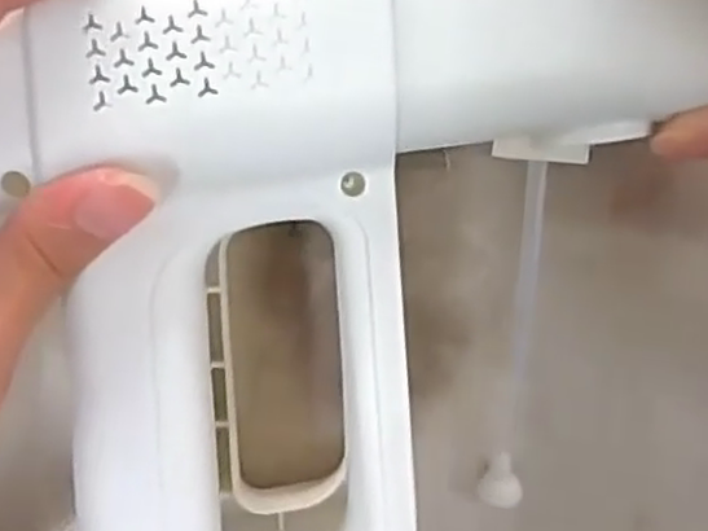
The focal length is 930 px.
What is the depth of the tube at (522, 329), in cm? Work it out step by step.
Edges: (531, 137), (512, 506)
Real span ~ 11.7 cm
Span in pixels = sqrt((531 - 512)**2 + (506 - 137)**2) = 369 px
Depth = focal length * real span / span in pixels = 930 * 11.7 / 369 = 29.5 cm
